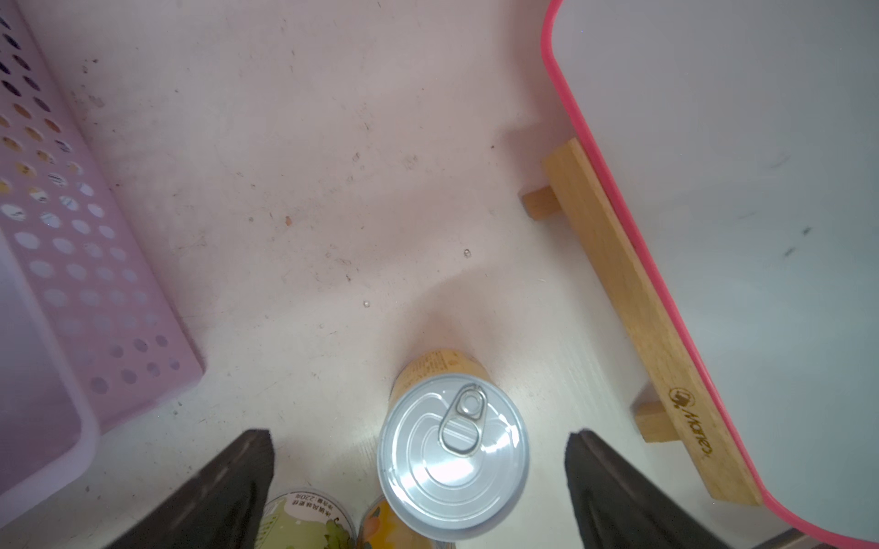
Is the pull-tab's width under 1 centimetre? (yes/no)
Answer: No
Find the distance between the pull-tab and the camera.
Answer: About 15.6 centimetres
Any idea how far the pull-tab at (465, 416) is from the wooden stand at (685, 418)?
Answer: About 11.5 centimetres
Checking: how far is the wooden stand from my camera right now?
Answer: About 16.0 centimetres
